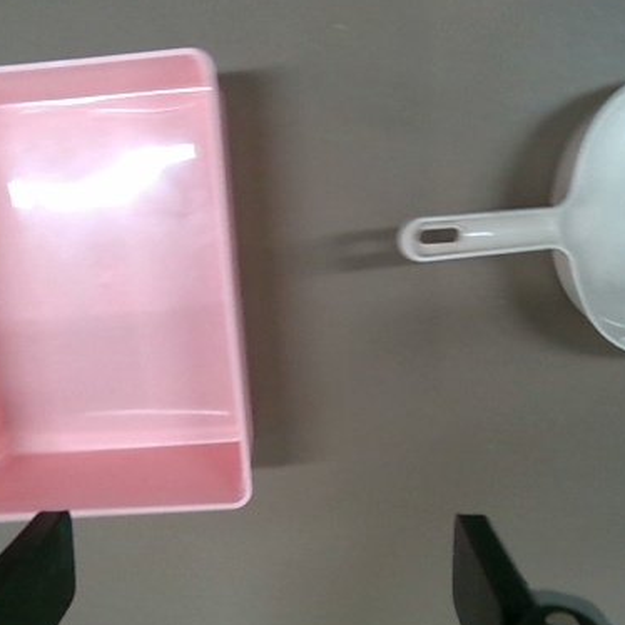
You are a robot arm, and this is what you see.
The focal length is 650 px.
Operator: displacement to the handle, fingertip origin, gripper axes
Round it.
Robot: 7 in to the right, 4 in up and 14 in forward.
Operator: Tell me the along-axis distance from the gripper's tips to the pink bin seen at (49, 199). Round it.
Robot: 15 in.
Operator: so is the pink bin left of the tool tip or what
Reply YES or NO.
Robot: YES.
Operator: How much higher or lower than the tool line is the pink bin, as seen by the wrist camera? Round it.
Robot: 5 in up.
